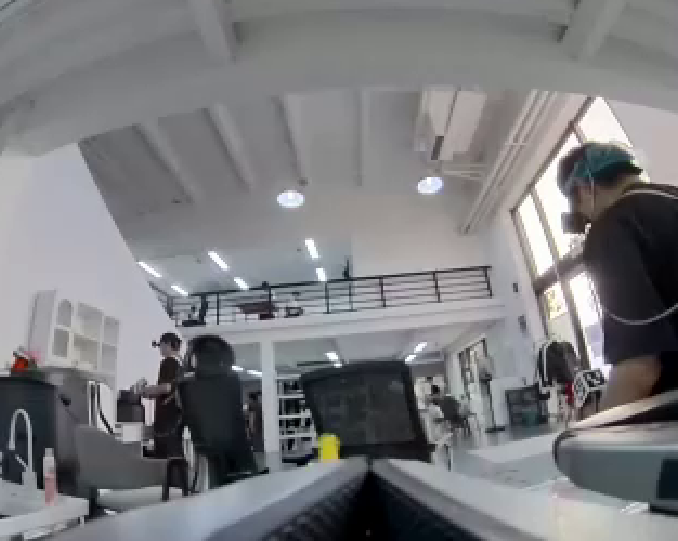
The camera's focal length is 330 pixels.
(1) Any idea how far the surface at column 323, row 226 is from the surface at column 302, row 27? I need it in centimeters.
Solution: 541 cm
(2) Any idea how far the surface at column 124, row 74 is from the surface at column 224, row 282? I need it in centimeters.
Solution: 561 cm
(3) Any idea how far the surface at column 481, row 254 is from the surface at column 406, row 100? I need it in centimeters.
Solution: 354 cm
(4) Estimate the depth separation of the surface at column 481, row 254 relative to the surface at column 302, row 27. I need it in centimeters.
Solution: 523 cm
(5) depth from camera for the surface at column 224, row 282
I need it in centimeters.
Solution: 675 cm
